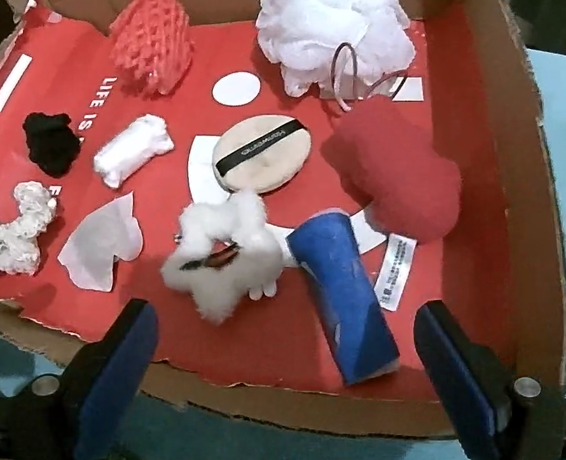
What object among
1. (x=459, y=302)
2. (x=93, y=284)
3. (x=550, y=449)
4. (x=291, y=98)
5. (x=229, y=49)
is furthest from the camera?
(x=229, y=49)

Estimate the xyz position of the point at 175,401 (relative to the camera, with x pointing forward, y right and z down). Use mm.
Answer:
(129, -38, 62)

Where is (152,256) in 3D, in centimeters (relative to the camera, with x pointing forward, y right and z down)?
(20.1, -6.9, 1.5)

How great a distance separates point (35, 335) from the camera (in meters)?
0.164

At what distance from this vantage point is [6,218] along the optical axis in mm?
233

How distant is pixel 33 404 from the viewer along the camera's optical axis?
0.208 feet

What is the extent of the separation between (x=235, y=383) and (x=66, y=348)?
0.081 m

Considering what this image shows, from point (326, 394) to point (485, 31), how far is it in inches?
7.62

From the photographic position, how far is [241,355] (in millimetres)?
171

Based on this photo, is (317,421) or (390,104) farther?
(390,104)

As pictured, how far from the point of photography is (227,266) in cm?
17.7

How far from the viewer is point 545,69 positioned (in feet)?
0.709

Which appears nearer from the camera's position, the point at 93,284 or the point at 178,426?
the point at 178,426

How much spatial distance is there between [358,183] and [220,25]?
0.195 m

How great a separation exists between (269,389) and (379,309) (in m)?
0.056

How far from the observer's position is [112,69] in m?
0.288

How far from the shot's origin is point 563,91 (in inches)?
8.11

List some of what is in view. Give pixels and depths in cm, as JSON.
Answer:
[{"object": "blue roll", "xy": [345, 298], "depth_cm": 16.0}]
